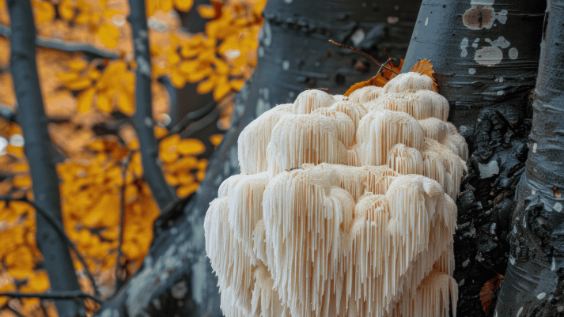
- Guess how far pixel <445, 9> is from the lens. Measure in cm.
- Approximately 49 cm.
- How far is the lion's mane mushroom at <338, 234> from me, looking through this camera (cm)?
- Approximately 40 cm.
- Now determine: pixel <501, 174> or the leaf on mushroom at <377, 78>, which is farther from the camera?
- The leaf on mushroom at <377, 78>.
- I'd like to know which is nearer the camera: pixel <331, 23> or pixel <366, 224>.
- Pixel <366, 224>.
